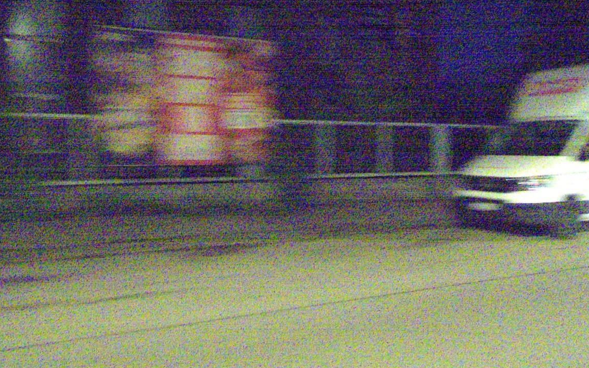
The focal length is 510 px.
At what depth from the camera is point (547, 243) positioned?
8319 mm

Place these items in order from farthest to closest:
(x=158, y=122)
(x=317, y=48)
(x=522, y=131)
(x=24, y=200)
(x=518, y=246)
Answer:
(x=317, y=48), (x=522, y=131), (x=158, y=122), (x=24, y=200), (x=518, y=246)

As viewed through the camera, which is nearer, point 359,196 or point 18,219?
point 18,219

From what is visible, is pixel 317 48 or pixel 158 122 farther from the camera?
pixel 317 48

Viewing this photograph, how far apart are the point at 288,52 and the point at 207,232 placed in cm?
1136

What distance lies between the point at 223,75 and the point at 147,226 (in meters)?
3.68

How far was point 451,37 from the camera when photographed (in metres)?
20.8

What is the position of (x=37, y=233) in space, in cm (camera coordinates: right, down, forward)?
(-374, 69, 735)

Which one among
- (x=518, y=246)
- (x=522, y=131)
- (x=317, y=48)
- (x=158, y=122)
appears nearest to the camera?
(x=518, y=246)

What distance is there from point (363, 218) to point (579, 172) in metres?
3.93

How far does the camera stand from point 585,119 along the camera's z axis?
9355 mm

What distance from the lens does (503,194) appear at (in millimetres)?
9024

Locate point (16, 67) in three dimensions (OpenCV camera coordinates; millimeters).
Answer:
(-8277, -3311, 14690)

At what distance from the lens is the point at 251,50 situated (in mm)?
10668

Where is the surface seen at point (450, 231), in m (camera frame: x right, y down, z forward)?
(2.80, 0.81, 9.31)

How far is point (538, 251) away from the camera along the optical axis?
754cm

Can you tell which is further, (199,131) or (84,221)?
(199,131)

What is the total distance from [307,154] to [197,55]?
906cm

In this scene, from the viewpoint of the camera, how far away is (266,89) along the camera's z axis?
10.9 meters

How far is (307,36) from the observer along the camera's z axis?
18277mm

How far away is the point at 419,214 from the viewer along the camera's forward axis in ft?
34.4

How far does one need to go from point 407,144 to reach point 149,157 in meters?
13.2

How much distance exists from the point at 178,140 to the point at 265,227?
292 cm
